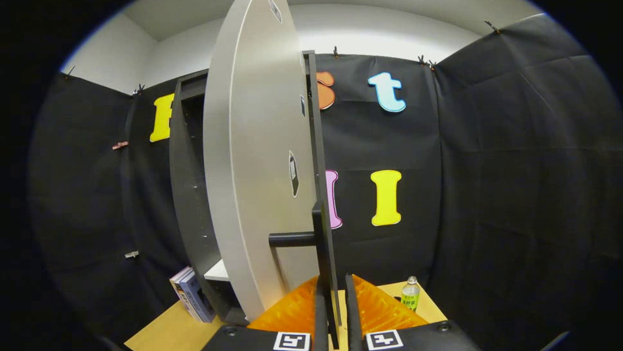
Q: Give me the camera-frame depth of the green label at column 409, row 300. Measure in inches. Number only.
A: 18.8
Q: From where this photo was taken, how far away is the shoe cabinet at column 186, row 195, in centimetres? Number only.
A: 47.8
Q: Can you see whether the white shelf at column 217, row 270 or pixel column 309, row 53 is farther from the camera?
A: white shelf at column 217, row 270
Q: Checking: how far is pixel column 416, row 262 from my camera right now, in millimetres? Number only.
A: 922
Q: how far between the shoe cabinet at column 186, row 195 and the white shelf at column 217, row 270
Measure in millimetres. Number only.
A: 245
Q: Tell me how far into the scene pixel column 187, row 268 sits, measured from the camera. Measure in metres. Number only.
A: 0.620
